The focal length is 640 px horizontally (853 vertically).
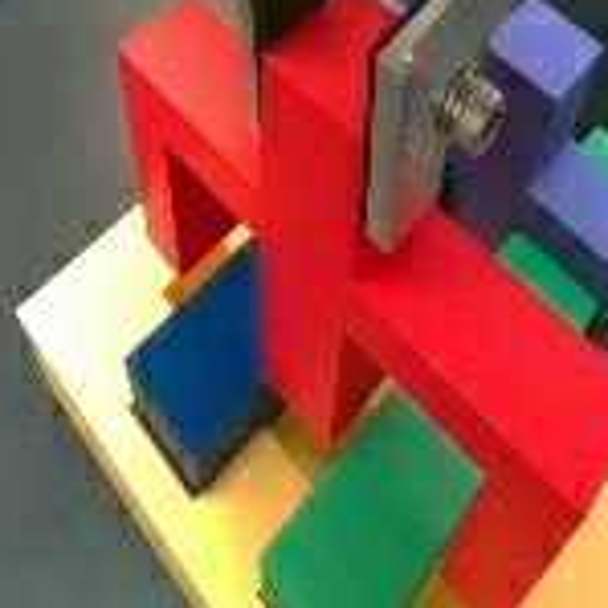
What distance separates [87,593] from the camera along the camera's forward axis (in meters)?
0.264

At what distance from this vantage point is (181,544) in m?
0.219

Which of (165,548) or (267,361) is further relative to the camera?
(165,548)

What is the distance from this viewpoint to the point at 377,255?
0.150 m

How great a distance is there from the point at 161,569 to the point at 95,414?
63 mm

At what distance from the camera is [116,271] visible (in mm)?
267

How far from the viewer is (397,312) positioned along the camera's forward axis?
0.476 ft

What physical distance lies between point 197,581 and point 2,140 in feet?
0.833

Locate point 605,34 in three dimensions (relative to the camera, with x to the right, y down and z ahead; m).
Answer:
(0.165, -0.111, 0.344)

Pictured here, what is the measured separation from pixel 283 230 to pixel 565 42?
4.97 inches

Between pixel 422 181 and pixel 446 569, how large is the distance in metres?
0.094

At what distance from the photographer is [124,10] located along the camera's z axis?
0.423m

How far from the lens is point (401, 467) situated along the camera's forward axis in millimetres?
203

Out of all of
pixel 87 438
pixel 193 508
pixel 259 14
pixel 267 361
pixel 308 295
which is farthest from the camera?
pixel 87 438

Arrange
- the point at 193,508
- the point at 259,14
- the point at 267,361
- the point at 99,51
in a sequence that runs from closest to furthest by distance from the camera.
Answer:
the point at 259,14, the point at 267,361, the point at 193,508, the point at 99,51

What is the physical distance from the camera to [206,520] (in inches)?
8.77

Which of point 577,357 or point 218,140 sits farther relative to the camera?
point 218,140

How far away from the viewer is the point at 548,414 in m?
0.135

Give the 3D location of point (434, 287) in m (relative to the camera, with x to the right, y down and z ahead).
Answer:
(0.030, -0.003, 0.148)

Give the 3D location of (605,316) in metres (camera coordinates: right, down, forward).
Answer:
(0.111, 0.003, 0.233)

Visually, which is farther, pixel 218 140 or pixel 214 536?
pixel 214 536

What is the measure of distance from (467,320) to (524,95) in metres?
0.099
